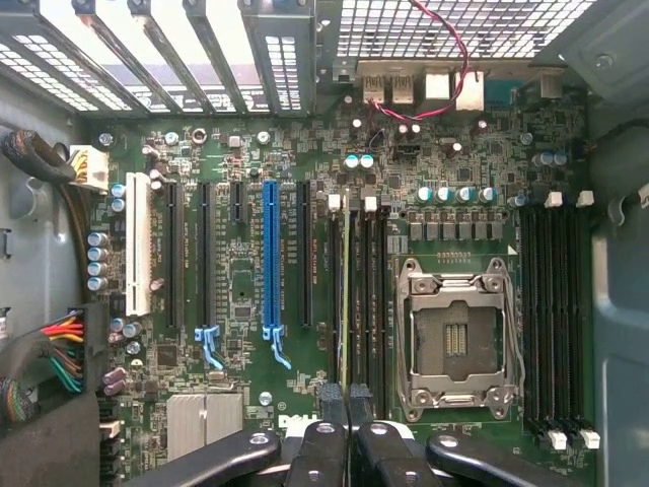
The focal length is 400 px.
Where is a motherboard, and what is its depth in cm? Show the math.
Pixel: (402, 306)
Endpoints: (95, 294), (588, 286)
Size in pixels = √((588 - 95)² + (294 - 286)²) = 493 px
Real size ≈ 31.7 cm
Distance from the camera = focal length · real size / size in pixels = 400 · 31.7 / 493 = 25.7 cm
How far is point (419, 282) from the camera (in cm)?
25.0
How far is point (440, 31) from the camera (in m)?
0.196
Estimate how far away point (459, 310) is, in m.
0.252
